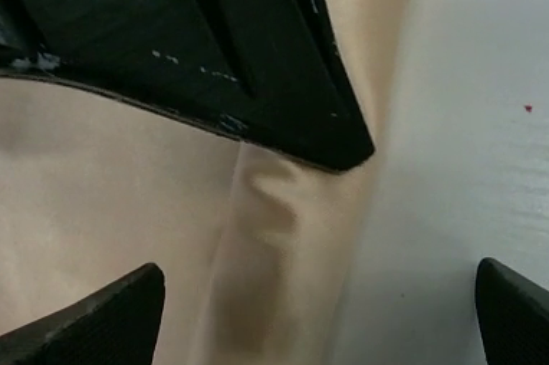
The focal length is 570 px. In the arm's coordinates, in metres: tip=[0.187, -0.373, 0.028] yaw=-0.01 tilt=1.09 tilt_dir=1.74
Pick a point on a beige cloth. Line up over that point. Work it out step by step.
Beige cloth: at (46, 190)
Spot straight below the gripper: (328, 276)
Error right in the picture ≈ -0.110 m
Error up in the picture ≈ 0.034 m
Picture right, in the arm's axes = (cos(yaw), sin(yaw)) = (cos(-0.01), sin(-0.01)) = (1.000, -0.010)
Picture up, in the arm's axes = (-sin(yaw), cos(yaw)) = (0.010, 1.000)
Move = error right × picture right + error up × picture up = -0.110 × (1.000, -0.010) + 0.034 × (0.010, 1.000) = (-0.110, 0.035) m
Goal = tip + move = (0.187, -0.373) + (-0.110, 0.035) = (0.077, -0.338) m
Length of the move = √((-0.110)² + 0.035²) = 0.115 m
Already lined up (within 0.02 m)? 0.115 ≥ 0.02, so no
